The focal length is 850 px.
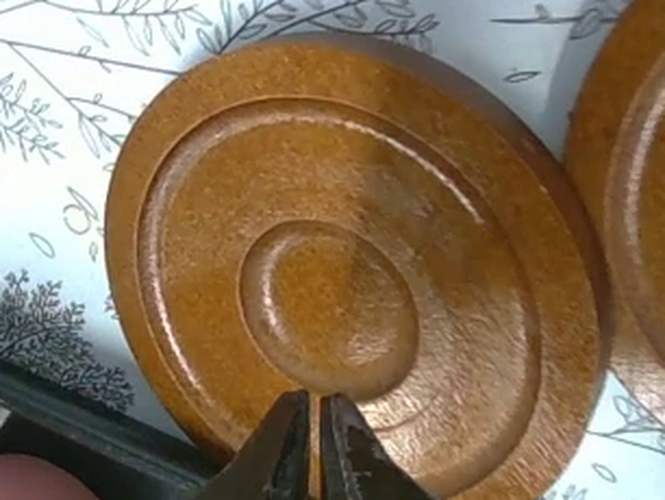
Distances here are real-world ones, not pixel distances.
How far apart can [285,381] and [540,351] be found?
0.058 meters

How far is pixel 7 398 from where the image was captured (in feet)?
0.661

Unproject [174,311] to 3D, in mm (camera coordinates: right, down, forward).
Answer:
(-34, 13, 183)

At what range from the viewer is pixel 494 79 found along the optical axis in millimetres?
159

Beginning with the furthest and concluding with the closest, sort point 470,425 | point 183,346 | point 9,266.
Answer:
point 9,266 → point 183,346 → point 470,425

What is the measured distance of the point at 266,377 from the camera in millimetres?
183

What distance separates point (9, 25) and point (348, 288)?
98mm

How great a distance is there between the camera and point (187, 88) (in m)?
0.158

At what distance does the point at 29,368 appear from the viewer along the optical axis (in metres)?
0.230

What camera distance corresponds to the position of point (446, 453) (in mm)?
168

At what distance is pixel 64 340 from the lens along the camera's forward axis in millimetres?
222

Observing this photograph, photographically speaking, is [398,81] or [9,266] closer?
[398,81]

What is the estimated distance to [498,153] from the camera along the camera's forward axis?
138 millimetres

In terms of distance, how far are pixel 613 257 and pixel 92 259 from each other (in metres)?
0.122

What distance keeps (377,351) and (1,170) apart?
4.15 inches

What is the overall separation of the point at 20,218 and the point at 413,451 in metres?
0.113

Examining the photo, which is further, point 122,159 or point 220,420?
point 220,420

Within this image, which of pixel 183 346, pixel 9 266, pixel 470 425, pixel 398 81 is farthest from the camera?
pixel 9 266

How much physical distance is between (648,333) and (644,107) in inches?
1.58

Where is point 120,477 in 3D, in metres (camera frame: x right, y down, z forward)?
(-0.059, 0.063, 0.232)

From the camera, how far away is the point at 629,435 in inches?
6.95

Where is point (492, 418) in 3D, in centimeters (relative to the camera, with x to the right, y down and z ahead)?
(3.0, 3.2, 15.9)
